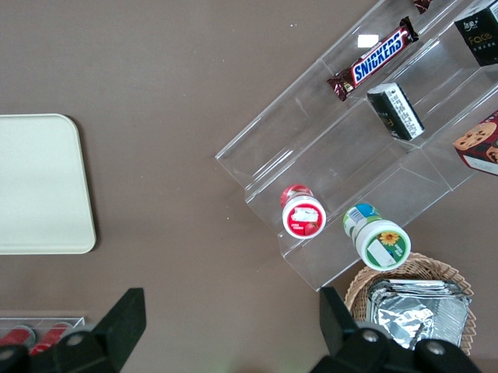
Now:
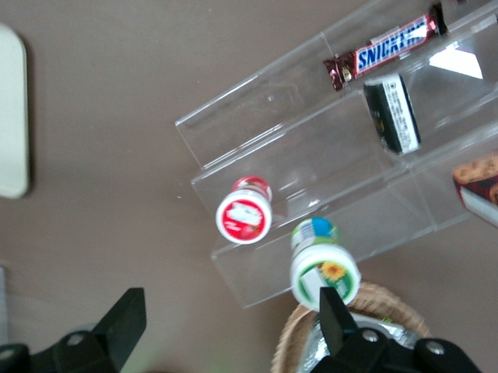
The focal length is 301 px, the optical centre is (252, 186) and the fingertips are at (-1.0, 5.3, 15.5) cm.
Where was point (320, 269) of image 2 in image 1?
[380, 238]
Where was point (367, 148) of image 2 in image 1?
[381, 140]
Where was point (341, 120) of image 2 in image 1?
[355, 124]
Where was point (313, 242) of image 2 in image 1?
[368, 221]
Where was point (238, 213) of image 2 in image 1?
[300, 215]
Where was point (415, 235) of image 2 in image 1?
[438, 198]
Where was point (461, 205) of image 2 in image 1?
[467, 166]
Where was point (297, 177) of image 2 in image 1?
[330, 177]
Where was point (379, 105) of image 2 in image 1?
[385, 107]
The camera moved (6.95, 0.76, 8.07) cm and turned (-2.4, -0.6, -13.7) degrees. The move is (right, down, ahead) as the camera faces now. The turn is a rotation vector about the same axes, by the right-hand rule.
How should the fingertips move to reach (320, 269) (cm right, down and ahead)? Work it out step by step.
Same point in image 1: (380, 238)
Lens distortion: small
Corrected for the turn = (380, 238) rotated by (2.4, 0.6, 13.7) degrees = (368, 254)
Shift in x = 368 - 320 = 48 px
Pixels from centre = 368 - 252 = 116 px
Depth = (focal length * move right - pixels from centre * move ahead) / shift = (301 * 6.95 - 116 * 8.07) / 48 = (2091.95 - 936.12) / 48 = 1155.83 / 48 = 24.1 cm
Right of the camera = (x - centre x) * depth / focal length = (320 - 252) * 24.1 / 301 = 5.4 cm
Down from the camera = (y - centre y) * depth / focal length = (269 - 186) * 24.1 / 301 = 6.6 cm
From the fingertips = (right, down, depth) - fingertips = (5.4, 6.6, 24.1) - (-1.0, 5.3, 15.5) = (6.4, 1.3, 8.6) cm
If I closed now, would that point be between the fingertips? no
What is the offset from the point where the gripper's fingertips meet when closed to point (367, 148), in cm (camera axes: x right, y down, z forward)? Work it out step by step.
Same point in image 1: (381, 140)
Lens distortion: small
Corrected for the turn = (381, 140) rotated by (2.4, 0.6, 13.7) degrees = (394, 160)
Shift in x = 394 - 367 = 27 px
Pixels from centre = 394 - 252 = 142 px
Depth = (focal length * move right - pixels from centre * move ahead) / shift = (301 * 6.95 - 142 * 8.07) / 27 = (2091.95 - 1145.94) / 27 = 946.01 / 27 = 35.0 cm
Right of the camera: about 13.5 cm
Down from the camera: about -4.5 cm
From the fingertips = (right, down, depth) - fingertips = (13.5, -4.5, 35.0) - (-1.0, 5.3, 15.5) = (14.5, -9.8, 19.5) cm
If I closed now, would that point be between the fingertips? no
